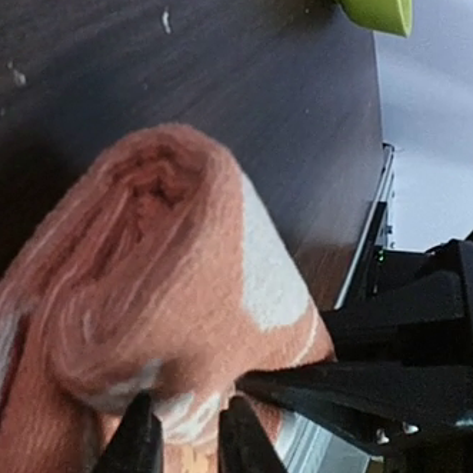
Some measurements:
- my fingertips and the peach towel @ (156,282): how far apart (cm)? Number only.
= 3.4
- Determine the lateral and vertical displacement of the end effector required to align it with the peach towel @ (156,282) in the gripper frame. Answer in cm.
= 0.6 to the left; 3.3 up
